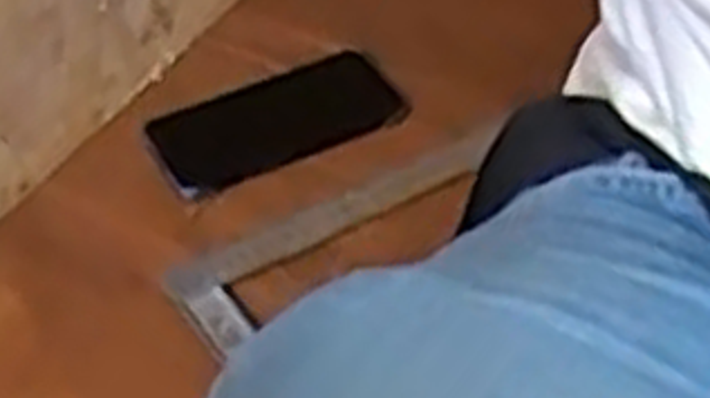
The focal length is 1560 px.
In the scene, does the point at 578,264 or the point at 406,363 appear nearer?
the point at 406,363

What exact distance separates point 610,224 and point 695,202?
37 millimetres

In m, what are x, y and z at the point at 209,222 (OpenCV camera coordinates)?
(-0.085, 0.014, 0.908)

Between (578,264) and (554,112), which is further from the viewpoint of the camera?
(554,112)

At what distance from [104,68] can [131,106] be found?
4.1cm

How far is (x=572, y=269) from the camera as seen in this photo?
463 mm

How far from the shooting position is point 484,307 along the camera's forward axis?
426 mm

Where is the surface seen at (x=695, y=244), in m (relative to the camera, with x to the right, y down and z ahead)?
(0.107, 0.014, 0.493)

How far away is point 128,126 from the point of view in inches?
38.13

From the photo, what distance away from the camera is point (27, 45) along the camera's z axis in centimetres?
88.8

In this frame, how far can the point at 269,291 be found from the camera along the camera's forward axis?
2.862ft

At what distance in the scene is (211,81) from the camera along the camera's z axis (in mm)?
1021

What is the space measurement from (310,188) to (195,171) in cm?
7.0

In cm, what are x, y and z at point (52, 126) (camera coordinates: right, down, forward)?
(-18.3, -4.4, 93.6)

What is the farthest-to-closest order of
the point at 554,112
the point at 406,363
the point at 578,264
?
1. the point at 554,112
2. the point at 578,264
3. the point at 406,363

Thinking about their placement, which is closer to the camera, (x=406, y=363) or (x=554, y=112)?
(x=406, y=363)

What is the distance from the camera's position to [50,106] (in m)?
0.926

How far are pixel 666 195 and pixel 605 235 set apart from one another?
38 millimetres

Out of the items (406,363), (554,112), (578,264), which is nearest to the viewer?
(406,363)

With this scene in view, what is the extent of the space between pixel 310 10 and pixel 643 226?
595 millimetres

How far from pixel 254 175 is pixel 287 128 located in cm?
4.7

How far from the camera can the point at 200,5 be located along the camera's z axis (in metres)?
1.022

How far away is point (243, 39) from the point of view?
1.044 m
